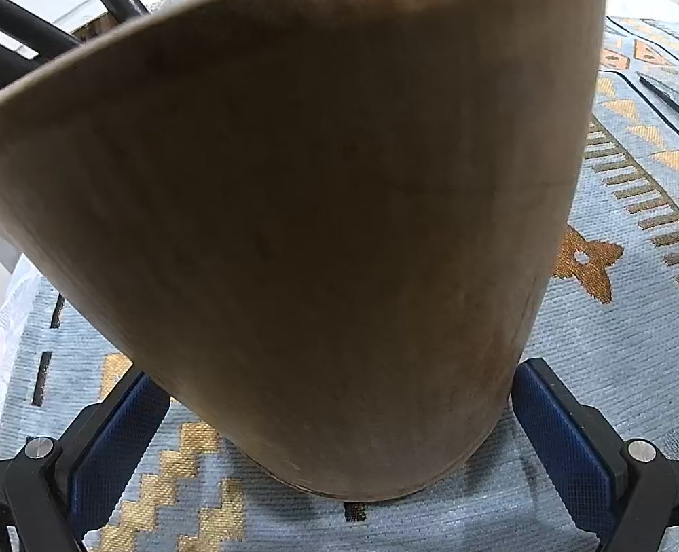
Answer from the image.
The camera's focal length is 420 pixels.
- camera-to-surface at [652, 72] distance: 23 centimetres
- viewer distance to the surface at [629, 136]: 19 centimetres
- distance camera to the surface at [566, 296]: 14 centimetres
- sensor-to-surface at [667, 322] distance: 12 centimetres
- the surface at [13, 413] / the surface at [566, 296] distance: 23 centimetres
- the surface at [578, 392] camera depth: 12 centimetres
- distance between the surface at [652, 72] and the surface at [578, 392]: 29 centimetres
